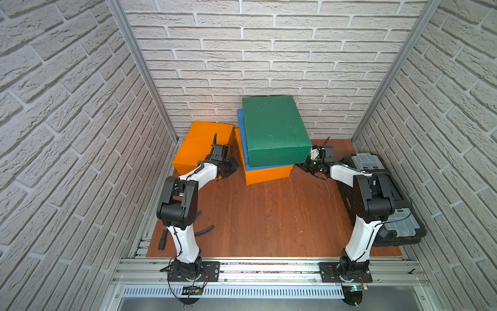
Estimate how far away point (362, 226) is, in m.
0.575
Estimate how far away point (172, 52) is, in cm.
86.1
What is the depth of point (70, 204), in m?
0.557
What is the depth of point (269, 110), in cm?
85.9
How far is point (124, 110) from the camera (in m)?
0.781
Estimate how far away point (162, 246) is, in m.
0.805
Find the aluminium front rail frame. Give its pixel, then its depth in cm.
(260, 278), 74.9 cm
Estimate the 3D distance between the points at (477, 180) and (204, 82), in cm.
112.4
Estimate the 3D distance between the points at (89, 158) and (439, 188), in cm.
122.2
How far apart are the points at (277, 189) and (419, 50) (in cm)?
86.5
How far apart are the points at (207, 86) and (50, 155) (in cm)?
68.3
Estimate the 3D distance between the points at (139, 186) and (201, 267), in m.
0.484
